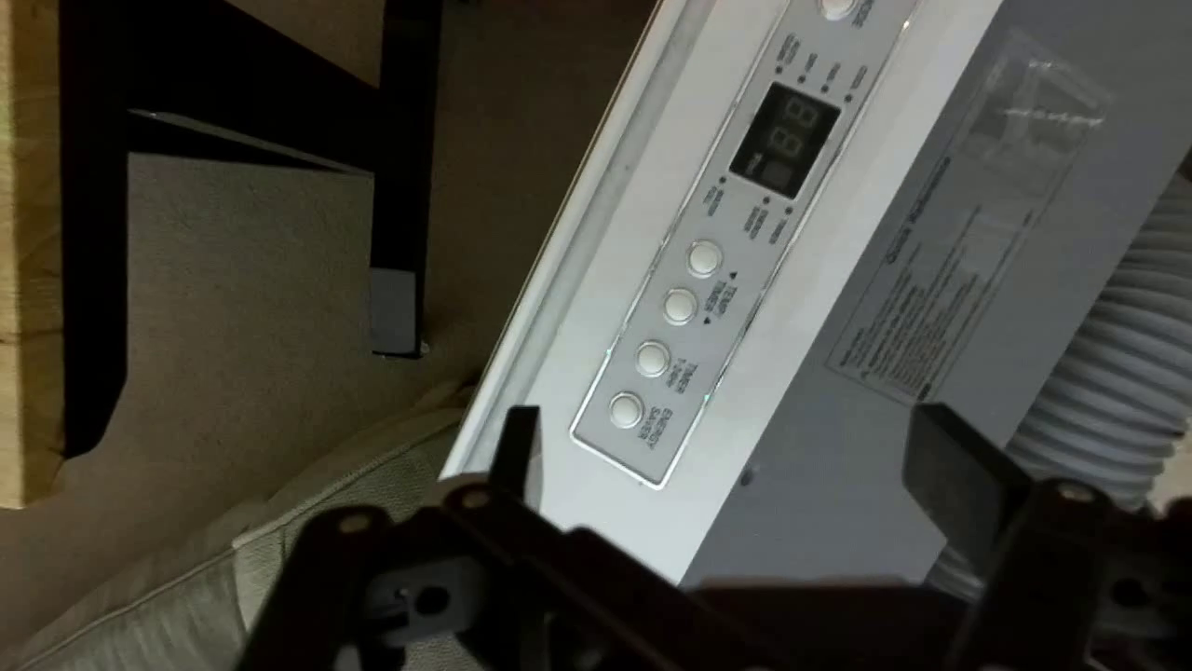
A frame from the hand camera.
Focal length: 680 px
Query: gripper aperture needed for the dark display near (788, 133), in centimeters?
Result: 3.0 centimeters
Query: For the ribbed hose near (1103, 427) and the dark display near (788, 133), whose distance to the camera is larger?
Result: the ribbed hose
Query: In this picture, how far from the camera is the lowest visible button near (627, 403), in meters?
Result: 0.299 meters
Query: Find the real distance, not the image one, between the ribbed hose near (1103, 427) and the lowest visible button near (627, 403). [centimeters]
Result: 22.5 centimeters
